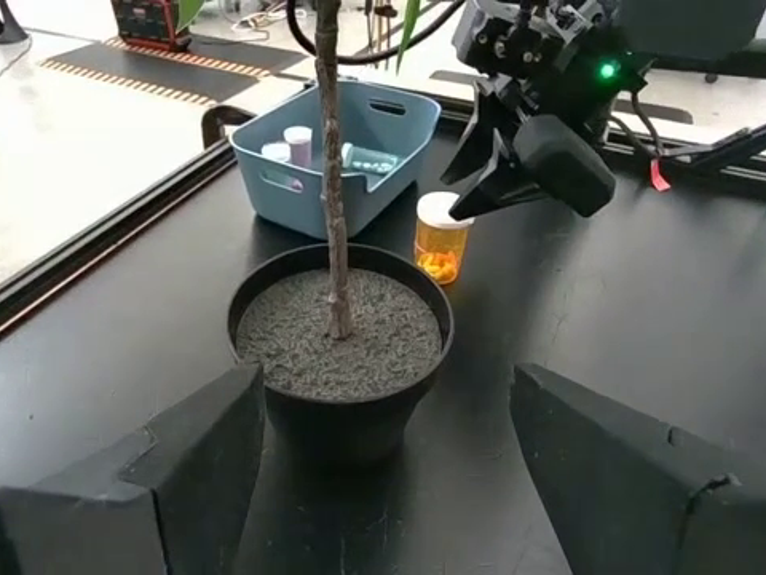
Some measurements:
Do you know how far the fingertips are from the white cap at pixel column 299, row 133?
Answer:
About 44.5 cm
How far away along the pointing direction is the black pot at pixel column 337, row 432 from the gripper fingertips?
Answer:
About 12.6 cm
What up/down adjustment of the end effector, in its own frame, centers it on the black pot?
Answer:
Down: 10.1 cm
